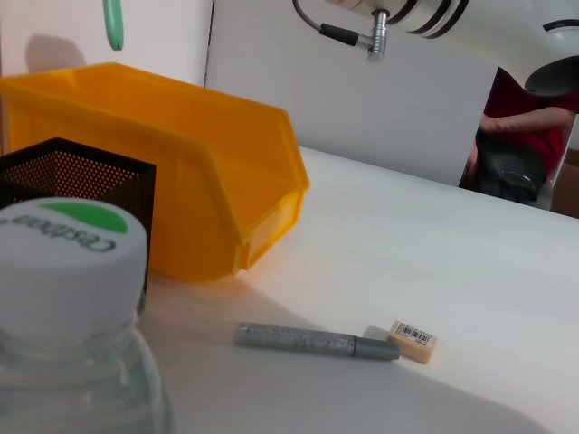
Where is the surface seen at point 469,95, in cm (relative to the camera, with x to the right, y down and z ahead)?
(24.8, -16.6, 73.8)

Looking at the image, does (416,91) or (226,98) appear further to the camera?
(416,91)

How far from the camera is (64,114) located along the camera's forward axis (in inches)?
15.16

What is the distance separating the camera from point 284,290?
0.441 meters

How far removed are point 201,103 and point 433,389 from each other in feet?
0.990

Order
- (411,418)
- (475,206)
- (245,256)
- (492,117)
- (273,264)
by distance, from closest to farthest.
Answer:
(411,418), (245,256), (273,264), (475,206), (492,117)

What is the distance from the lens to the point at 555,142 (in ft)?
6.467

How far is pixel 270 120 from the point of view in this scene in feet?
1.560

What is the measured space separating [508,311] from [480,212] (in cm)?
23.0

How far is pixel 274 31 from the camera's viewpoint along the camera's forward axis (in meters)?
0.774

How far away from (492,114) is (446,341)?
1.832 metres

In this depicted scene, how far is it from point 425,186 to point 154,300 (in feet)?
1.485

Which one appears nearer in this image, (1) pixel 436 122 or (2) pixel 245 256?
(2) pixel 245 256

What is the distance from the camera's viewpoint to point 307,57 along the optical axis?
2.538 feet

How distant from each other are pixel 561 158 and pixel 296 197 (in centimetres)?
184.2

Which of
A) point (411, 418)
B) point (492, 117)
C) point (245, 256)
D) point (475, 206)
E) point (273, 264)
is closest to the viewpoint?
point (411, 418)

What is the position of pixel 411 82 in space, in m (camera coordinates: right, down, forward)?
(0.172, -0.186, 0.749)

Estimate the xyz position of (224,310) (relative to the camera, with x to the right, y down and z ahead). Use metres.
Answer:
(-0.043, 0.066, 0.402)

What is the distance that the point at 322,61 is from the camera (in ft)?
2.525

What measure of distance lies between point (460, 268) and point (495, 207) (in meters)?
0.209

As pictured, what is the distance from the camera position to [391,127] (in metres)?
0.778

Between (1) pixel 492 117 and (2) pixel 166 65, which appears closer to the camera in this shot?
(2) pixel 166 65

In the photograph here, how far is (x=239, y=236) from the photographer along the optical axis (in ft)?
1.228
